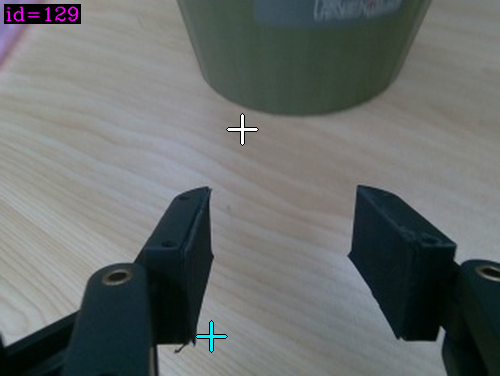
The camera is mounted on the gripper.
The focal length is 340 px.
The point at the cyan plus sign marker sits 15.7 cm from the camera.
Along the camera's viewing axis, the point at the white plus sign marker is 22.8 cm out.
